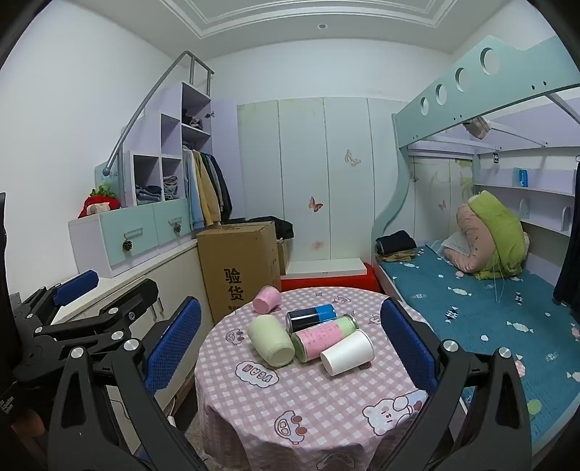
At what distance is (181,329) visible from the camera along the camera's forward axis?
88mm

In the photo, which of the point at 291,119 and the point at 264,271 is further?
the point at 291,119

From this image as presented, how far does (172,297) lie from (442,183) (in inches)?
89.67

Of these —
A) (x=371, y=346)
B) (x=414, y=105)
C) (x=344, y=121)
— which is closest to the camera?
(x=371, y=346)

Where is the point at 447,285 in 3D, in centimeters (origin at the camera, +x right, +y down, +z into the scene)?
(97.8, 30.8, 111.4)

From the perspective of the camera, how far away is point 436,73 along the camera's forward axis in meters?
1.454

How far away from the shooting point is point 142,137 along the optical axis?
108.7 centimetres

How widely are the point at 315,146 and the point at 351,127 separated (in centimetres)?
36.1

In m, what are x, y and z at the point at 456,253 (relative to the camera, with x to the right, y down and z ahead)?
(1.254, 0.133, 1.336)

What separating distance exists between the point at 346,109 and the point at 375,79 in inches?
18.55

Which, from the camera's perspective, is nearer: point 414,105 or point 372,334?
point 372,334

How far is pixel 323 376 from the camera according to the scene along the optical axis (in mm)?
361

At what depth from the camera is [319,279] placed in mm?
1630

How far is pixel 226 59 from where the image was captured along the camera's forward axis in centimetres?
167.6

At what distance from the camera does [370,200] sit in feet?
5.986

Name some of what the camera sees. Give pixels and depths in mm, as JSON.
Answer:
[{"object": "pink-green can", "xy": [324, 337], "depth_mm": 405}]

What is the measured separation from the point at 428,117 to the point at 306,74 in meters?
1.197

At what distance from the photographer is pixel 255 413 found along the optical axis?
0.281 m
